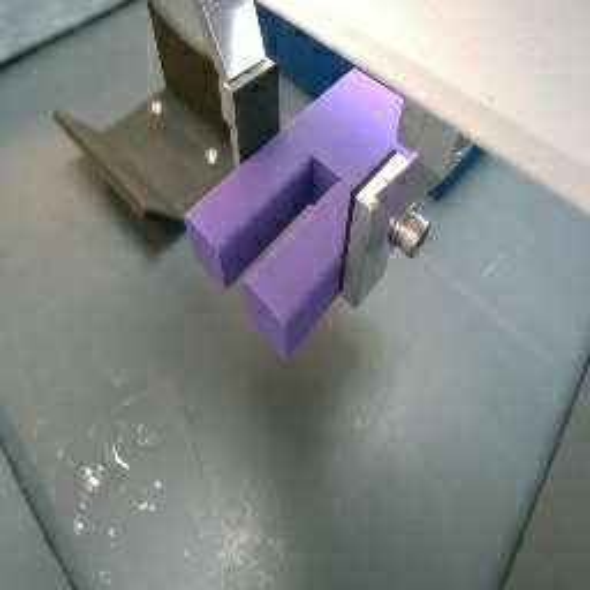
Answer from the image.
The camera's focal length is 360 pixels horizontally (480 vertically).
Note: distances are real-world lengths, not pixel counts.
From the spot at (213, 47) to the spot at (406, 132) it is 7.5 cm.
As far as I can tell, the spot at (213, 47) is 13.1 cm from the camera.
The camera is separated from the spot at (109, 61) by 37.5 cm.
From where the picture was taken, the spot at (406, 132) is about 10.5 cm away.
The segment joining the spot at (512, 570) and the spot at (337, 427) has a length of 9.5 cm.
